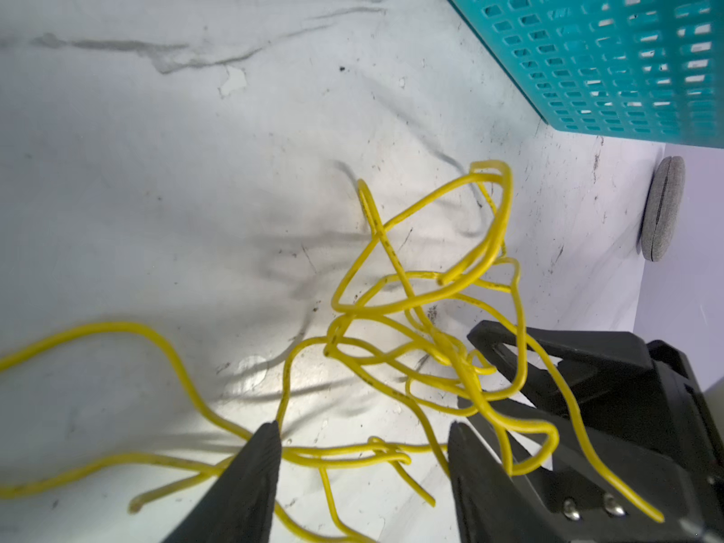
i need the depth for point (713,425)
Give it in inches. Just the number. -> 5.2
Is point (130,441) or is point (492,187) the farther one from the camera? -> point (492,187)
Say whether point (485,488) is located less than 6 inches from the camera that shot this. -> Yes.
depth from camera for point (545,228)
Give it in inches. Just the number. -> 10.0
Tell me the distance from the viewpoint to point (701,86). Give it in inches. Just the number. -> 5.1
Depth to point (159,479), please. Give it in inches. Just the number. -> 4.0
